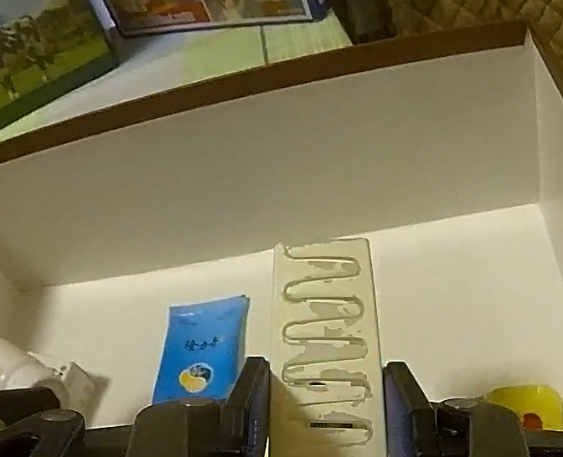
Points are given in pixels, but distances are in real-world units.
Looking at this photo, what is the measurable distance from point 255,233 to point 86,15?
0.31 meters

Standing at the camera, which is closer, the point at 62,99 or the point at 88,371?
the point at 88,371

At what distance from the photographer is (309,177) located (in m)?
0.31

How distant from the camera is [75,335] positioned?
36.1 cm

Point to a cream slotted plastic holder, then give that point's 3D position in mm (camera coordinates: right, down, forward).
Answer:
[324, 384], at (9, 34, 132)

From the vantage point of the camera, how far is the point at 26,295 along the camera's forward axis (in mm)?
396

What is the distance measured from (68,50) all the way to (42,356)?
0.32 meters

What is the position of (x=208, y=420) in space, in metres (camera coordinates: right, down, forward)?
(-0.012, 0.032, 0.101)

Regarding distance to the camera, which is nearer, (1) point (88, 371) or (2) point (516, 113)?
(2) point (516, 113)

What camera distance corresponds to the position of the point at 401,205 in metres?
0.33

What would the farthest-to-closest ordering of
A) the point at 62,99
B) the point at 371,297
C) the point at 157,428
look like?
the point at 62,99 → the point at 371,297 → the point at 157,428

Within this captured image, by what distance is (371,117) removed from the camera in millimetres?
284

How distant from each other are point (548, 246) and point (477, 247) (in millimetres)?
37

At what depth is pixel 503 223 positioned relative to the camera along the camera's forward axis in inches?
12.53

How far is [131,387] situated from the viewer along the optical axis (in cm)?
32.4

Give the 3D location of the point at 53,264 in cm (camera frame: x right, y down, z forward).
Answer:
(-14.3, 2.3, 37.6)

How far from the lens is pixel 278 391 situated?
132mm

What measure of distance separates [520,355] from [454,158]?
0.330ft
